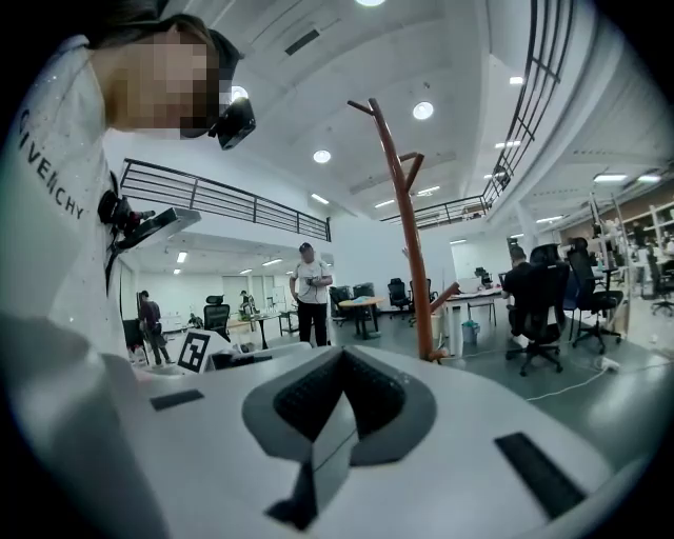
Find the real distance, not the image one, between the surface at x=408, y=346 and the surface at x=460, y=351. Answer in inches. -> Straight line: 33.1 inches.
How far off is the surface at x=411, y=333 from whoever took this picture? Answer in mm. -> I'd estimate 2988 millimeters.
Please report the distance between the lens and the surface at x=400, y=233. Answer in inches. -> Close to 183.3 inches.
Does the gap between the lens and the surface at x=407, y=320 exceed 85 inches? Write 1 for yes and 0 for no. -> 1
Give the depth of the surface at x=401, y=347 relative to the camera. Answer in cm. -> The surface at x=401, y=347 sits about 243.0 centimeters away.
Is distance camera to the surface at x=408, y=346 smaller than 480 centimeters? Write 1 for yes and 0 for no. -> 1
